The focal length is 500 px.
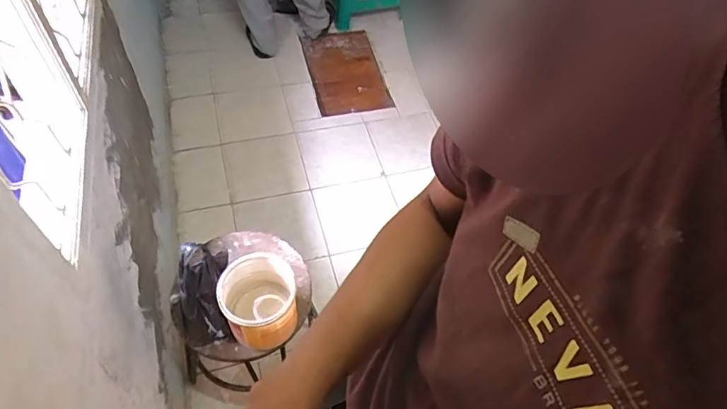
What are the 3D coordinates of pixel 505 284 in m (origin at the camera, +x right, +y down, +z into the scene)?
(0.079, 0.045, 0.281)

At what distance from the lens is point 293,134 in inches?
81.44

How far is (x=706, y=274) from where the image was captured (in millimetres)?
178

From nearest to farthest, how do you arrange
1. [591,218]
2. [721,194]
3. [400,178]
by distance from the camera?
[721,194] → [591,218] → [400,178]

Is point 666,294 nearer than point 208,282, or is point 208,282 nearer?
point 666,294

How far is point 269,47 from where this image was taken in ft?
7.733

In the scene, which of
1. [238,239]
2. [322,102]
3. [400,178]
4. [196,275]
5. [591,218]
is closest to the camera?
[591,218]

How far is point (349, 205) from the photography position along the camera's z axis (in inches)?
74.18

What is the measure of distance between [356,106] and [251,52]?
0.559 meters

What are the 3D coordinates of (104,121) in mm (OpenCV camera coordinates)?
(-610, -196, 1185)

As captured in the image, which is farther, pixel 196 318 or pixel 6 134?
pixel 6 134

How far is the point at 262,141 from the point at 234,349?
3.618 ft

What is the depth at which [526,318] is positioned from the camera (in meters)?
0.266

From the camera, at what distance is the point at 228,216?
1842 millimetres

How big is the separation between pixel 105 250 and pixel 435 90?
0.931 metres

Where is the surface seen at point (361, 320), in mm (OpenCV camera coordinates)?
(-1, 92, 402)

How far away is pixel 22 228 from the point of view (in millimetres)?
690

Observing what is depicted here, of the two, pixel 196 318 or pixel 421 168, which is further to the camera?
pixel 421 168

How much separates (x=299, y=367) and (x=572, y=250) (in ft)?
0.721

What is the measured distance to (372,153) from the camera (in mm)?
2021

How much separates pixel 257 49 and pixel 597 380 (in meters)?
2.315

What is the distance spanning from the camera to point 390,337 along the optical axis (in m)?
0.400

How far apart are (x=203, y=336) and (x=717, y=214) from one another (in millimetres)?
1081
